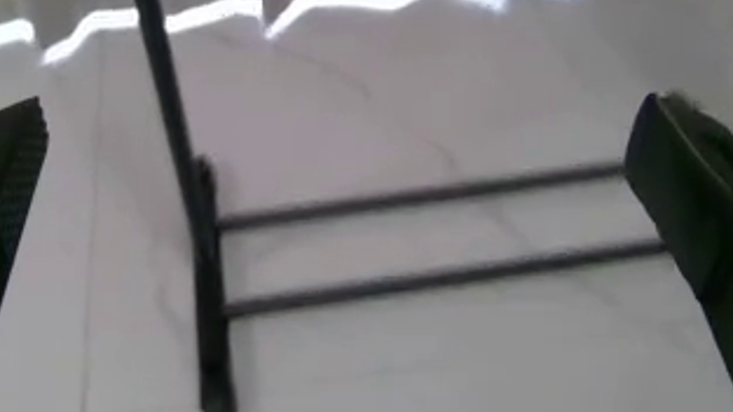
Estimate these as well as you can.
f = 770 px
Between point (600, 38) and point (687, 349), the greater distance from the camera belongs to point (600, 38).
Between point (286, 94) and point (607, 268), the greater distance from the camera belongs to point (286, 94).
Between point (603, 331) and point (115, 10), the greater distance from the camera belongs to point (115, 10).
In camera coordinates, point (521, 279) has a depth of 0.972 m.
